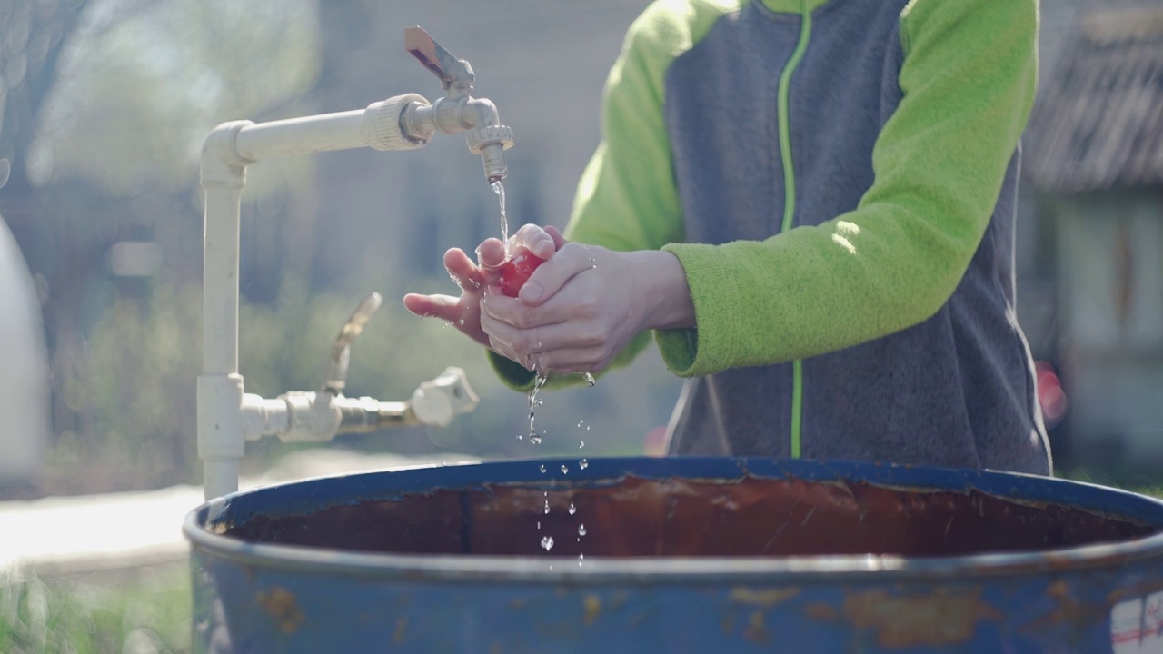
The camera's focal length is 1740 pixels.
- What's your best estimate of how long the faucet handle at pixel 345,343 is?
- From one end to the other, the faucet handle at pixel 345,343 is roughly 2.6 inches.
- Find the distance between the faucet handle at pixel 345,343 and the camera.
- From the viewpoint of this photo, the faucet handle at pixel 345,343 is 42.4 inches away.
